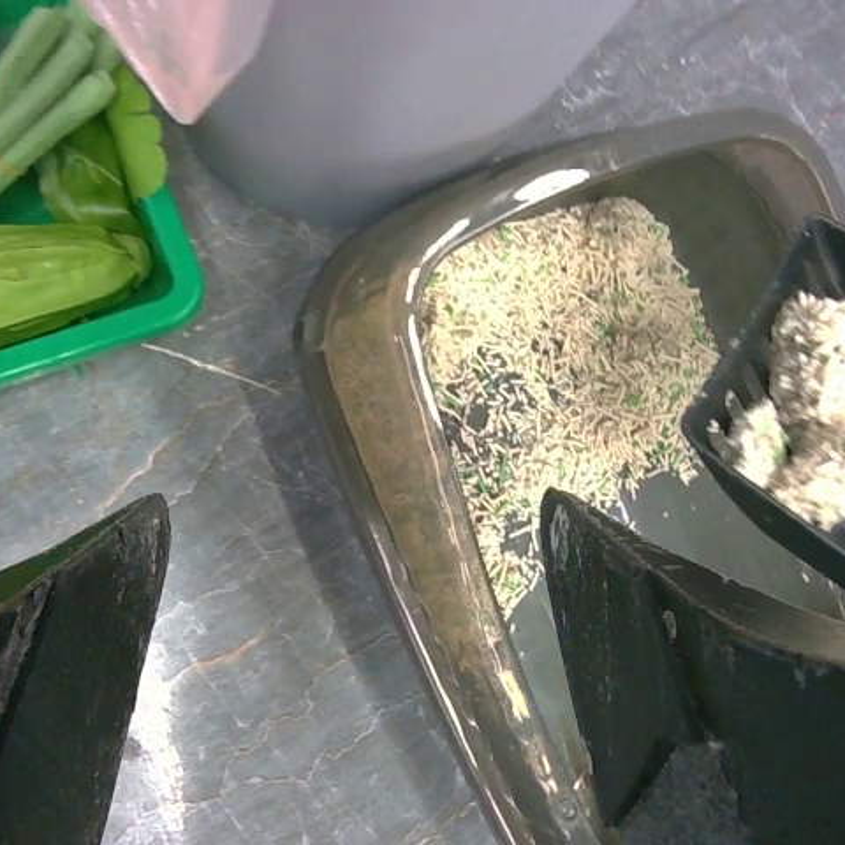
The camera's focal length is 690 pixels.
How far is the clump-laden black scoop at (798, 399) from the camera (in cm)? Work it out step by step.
Real size ≈ 9.9 cm
Edge pixels: (798, 236), (798, 555)
Apparent size = 555 - 236 = 319 px
Distance from the camera = focal length × real size / apparent size = 690 × 9.9 / 319 = 21.4 cm
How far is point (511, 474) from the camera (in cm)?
35.4
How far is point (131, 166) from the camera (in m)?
0.281
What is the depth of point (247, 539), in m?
0.329
